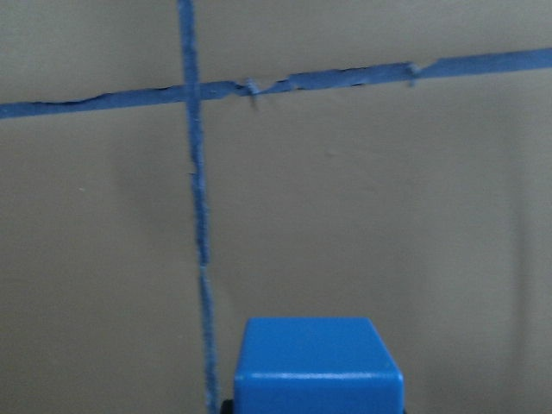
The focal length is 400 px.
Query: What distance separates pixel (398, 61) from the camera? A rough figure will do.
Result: Approximately 21 cm
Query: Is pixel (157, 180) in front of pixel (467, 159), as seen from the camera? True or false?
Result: False
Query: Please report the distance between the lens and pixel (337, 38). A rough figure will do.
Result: Approximately 22 cm
